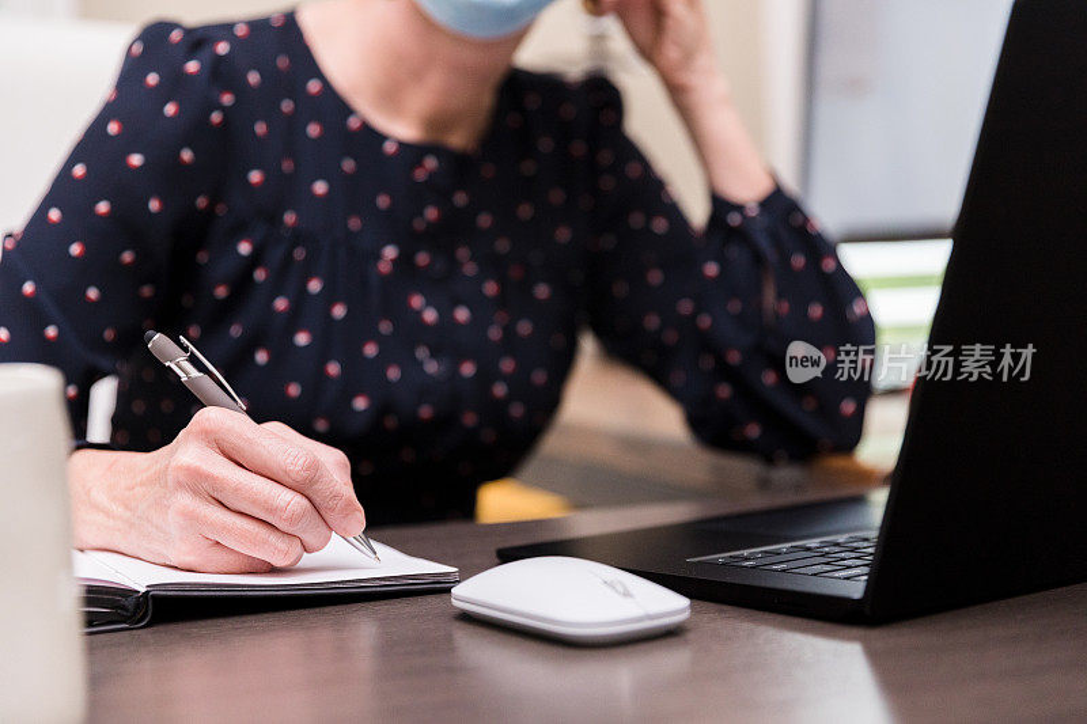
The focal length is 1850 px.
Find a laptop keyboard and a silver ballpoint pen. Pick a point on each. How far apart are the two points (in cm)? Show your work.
Laptop keyboard: pixel (809, 557), depth: about 86.5 cm
Silver ballpoint pen: pixel (218, 397), depth: about 86.3 cm
Gap across the image: about 28.6 cm
Depth gap = 86.5 - 86.3 = 0.2 cm
Straight-line distance = sqrt(gap across the image^2 + depth gap^2) = sqrt(28.6^2 + 0.2^2) = 28.6 cm
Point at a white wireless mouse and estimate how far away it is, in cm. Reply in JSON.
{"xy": [571, 599], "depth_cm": 75.4}
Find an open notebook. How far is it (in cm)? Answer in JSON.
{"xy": [311, 576], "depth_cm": 83.6}
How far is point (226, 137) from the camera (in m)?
1.181
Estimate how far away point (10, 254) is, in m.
1.066
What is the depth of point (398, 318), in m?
1.226
